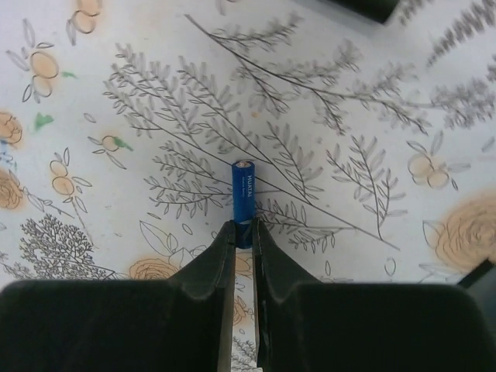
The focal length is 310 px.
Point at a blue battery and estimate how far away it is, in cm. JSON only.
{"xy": [243, 170], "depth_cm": 13.4}
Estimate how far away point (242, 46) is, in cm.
11.8
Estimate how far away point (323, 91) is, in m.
0.121
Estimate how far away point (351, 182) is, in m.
0.135
